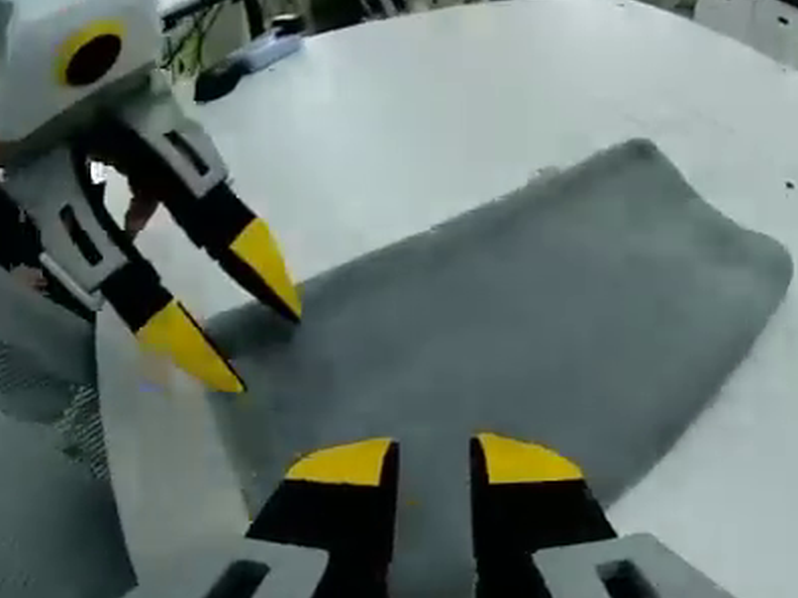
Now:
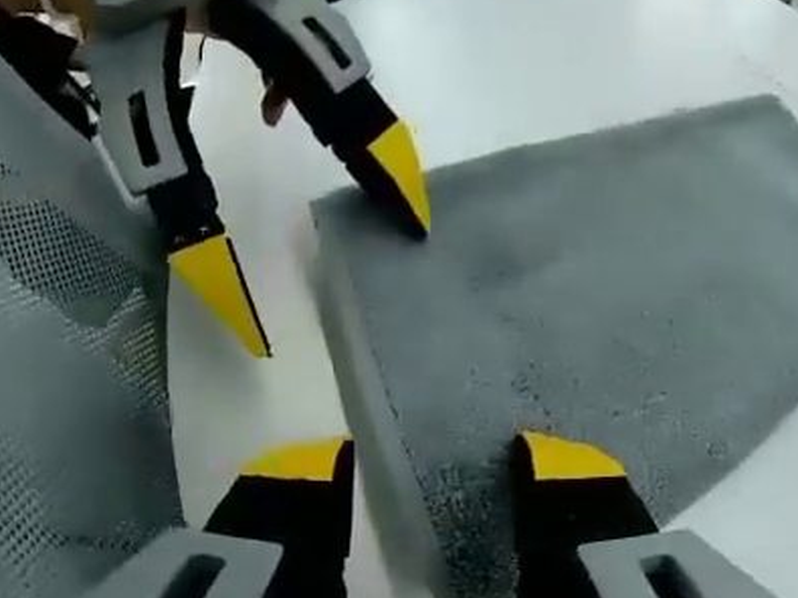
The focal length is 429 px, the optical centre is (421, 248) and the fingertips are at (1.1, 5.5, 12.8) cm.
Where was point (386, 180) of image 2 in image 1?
[255, 277]
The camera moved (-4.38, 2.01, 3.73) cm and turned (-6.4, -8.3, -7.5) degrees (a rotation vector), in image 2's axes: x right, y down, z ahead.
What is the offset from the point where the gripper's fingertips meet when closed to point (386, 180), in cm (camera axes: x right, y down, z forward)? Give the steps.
Same point in image 1: (255, 277)
Lens distortion: too large to triangulate
Depth by eye ≈ 17.0 cm
Right of the camera = (x - centre x) · depth / focal length = (386 - 421) · 17.0 / 429 = -1.4 cm
Down from the camera = (y - centre y) · depth / focal length = (180 - 248) · 17.0 / 429 = -2.7 cm
From the fingertips = (right, down, depth) - fingertips = (-1.4, -2.7, 17.0) - (1.1, 5.5, 12.8) = (-2.5, -8.2, 4.2) cm
Would the fingertips close on that exact spot? no
